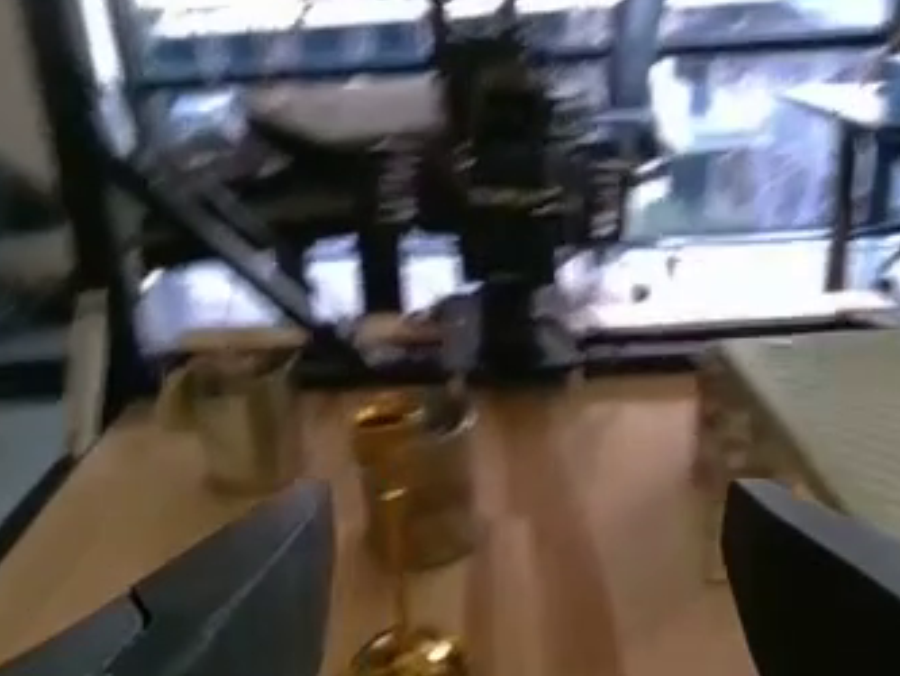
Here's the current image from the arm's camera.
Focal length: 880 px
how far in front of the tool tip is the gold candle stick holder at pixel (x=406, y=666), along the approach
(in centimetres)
28.6
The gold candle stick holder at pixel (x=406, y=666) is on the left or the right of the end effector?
left
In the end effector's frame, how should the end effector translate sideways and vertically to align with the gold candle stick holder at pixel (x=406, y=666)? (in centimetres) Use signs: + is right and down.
[-4.3, 26.4]
